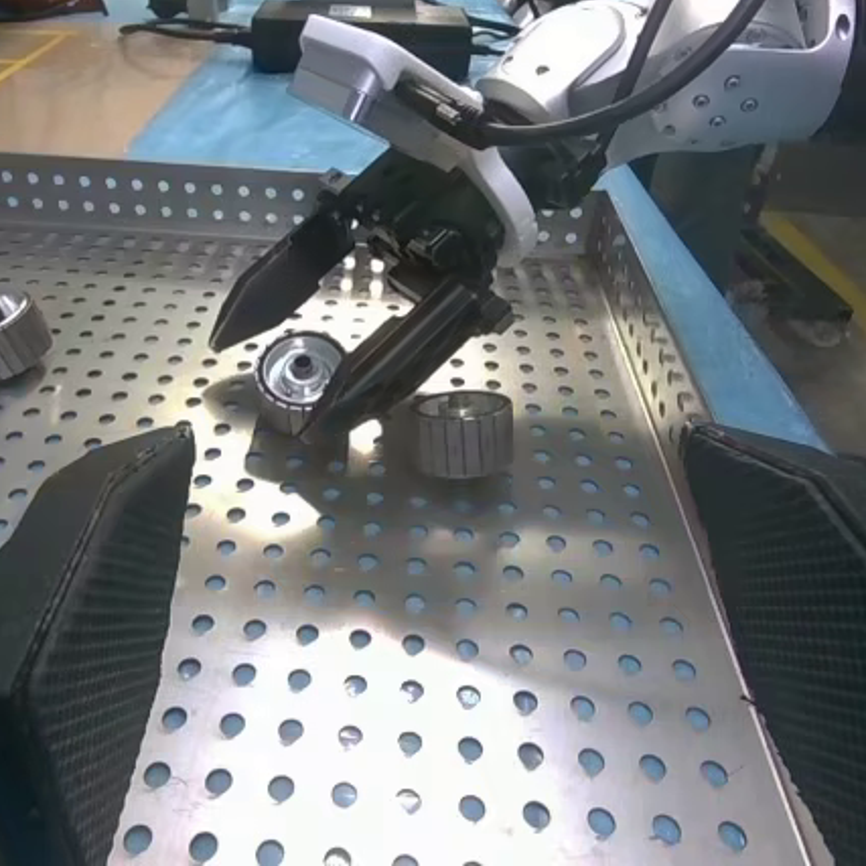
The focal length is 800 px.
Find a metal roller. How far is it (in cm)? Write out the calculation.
Position in the image: (461, 428)
Edge pixels: (416, 436), (512, 436)
Span in pixels = 512 − 416 = 96 px
True span ≈ 3.1 cm
Depth = focal length × true span ÷ span in pixels = 800 × 3.1 ÷ 96 = 25.8 cm
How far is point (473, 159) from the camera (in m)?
0.262
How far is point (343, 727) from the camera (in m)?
0.195
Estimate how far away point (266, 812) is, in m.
0.177
